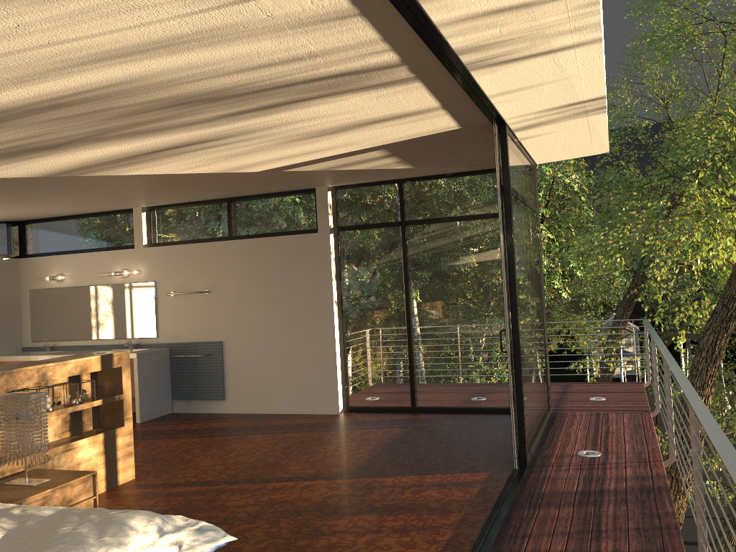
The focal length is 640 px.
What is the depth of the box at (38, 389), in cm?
420.3
